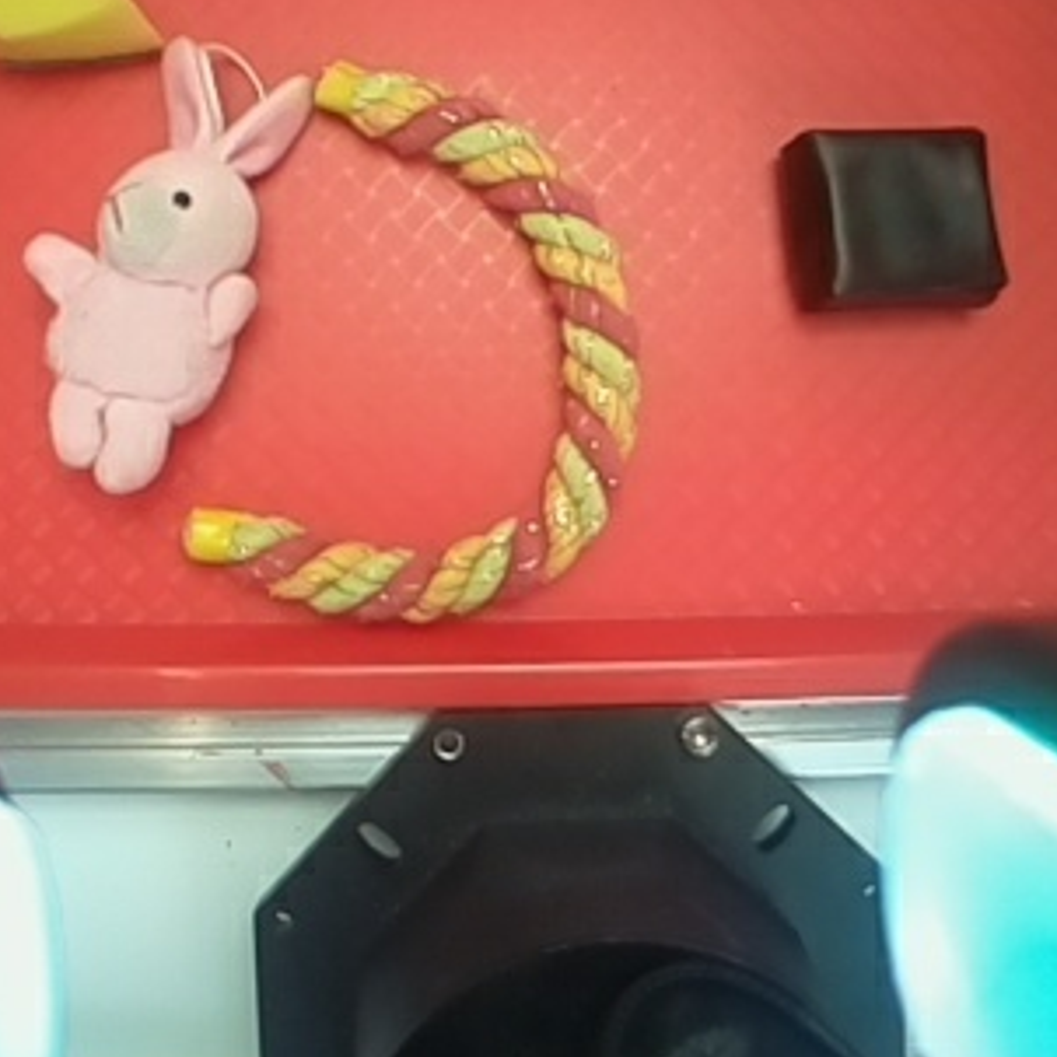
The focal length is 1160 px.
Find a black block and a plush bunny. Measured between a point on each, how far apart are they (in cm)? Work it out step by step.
Black block: pixel (890, 218), depth ≈ 27.2 cm
Plush bunny: pixel (148, 274), depth ≈ 25.9 cm
Offset in the image plane ≈ 17.2 cm
Depth offset = 27.2 - 25.9 = 1.3 cm
Distance = √(offset in the image plane² + depth offset²) = √(17.2² + 1.3²) = 17.2 cm
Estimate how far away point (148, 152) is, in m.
0.292
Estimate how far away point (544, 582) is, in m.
0.273
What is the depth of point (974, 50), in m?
0.299
